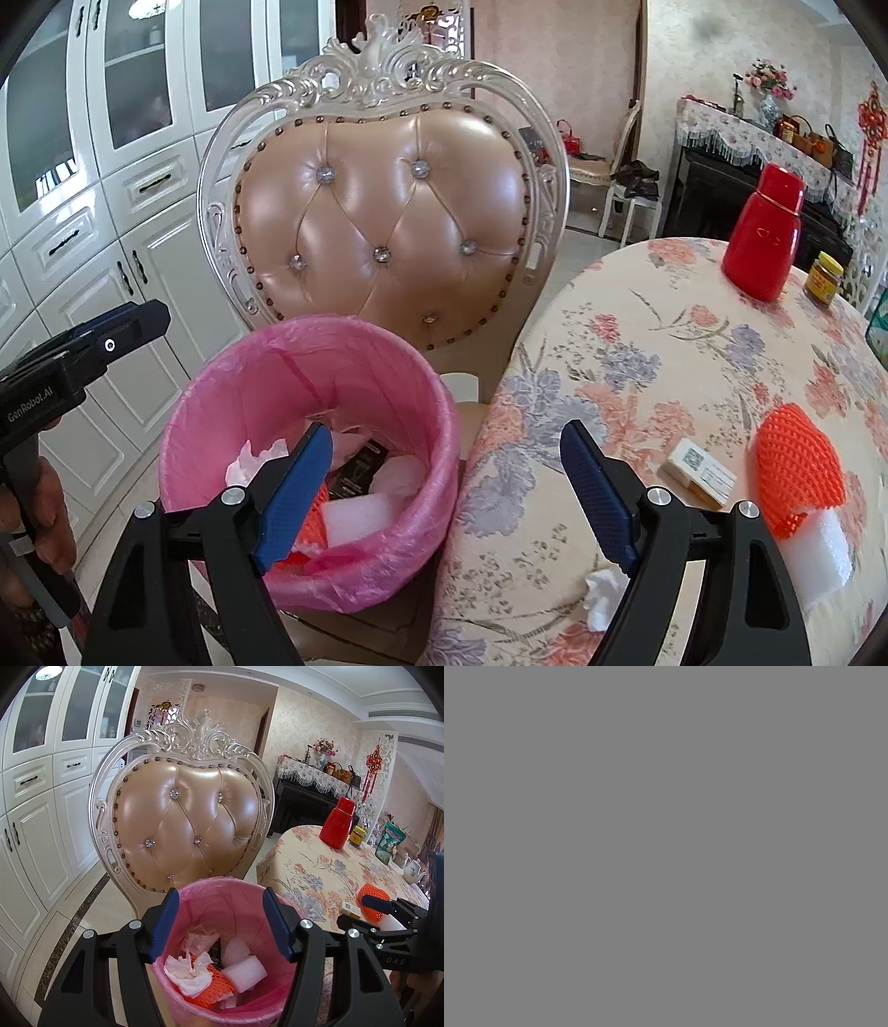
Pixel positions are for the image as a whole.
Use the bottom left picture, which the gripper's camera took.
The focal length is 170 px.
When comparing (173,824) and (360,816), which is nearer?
(173,824)

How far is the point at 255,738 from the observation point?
320.5cm

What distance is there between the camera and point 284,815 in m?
2.37

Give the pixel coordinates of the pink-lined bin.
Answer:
(194, 1008)

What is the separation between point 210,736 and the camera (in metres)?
0.39

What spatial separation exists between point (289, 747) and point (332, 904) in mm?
2680

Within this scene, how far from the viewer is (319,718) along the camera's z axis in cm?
186.9

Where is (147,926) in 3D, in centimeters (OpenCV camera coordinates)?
(-4.0, 4.2, 8.0)

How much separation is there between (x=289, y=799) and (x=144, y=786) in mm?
2249

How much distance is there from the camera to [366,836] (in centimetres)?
198.6

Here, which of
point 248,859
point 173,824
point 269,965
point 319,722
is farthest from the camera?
point 319,722

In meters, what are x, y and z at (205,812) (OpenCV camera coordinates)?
(-0.038, -0.090, 0.417)

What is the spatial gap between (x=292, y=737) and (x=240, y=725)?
1544 mm

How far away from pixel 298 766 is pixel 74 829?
8.740ft

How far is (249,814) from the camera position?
50.5 cm

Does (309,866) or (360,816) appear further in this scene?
(360,816)

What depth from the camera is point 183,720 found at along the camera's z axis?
343mm

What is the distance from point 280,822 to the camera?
8.003 ft
